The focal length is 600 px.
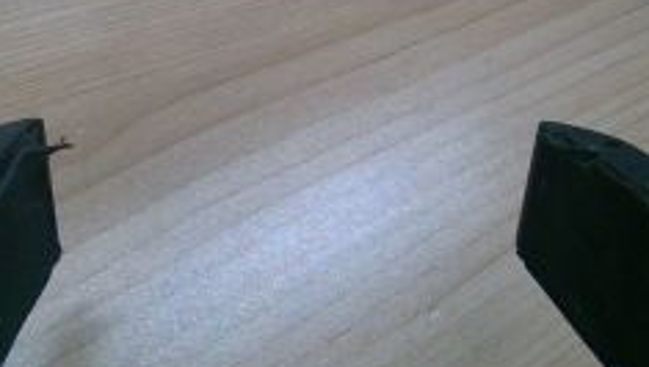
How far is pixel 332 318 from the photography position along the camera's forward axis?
0.438 feet

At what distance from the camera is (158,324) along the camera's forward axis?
123mm

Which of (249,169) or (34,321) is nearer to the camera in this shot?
(34,321)

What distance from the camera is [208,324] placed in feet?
0.41

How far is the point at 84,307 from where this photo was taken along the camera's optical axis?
0.396ft

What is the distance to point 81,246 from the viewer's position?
0.13 m

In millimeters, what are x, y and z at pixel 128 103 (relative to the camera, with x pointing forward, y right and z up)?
(149, -51, 21)

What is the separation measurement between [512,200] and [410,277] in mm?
39

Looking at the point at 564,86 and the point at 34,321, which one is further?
the point at 564,86

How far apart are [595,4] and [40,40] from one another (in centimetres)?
18.2

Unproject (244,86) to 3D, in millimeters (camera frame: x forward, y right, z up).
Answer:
(161, -22, 26)

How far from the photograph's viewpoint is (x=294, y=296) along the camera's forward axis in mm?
134

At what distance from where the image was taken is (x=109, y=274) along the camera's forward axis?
12.6 cm

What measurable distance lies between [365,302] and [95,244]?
0.202ft

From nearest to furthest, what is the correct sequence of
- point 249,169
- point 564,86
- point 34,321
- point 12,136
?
1. point 12,136
2. point 34,321
3. point 249,169
4. point 564,86

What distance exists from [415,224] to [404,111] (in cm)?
3.5

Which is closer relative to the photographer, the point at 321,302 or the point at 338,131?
the point at 321,302

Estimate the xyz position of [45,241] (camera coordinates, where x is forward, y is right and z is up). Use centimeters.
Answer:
(9.5, -4.6, -1.0)

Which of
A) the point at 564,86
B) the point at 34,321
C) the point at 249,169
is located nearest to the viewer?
the point at 34,321

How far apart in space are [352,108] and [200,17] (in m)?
0.05

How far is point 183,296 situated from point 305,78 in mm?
71

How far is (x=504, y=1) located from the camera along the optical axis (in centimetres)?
20.5

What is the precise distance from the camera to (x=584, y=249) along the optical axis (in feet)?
0.30
